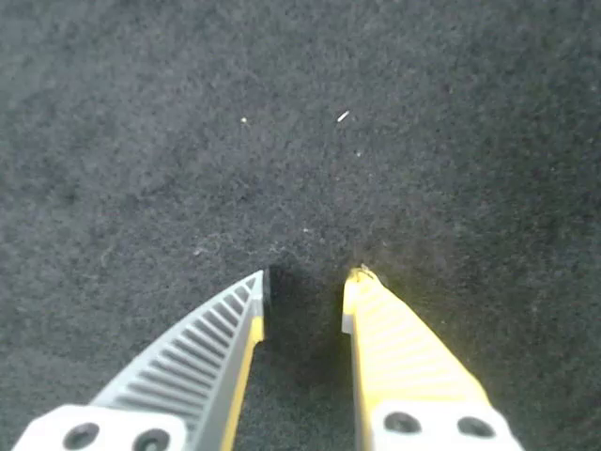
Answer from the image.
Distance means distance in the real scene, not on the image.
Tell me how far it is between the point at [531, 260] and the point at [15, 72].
About 147 mm

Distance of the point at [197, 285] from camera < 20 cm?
Yes

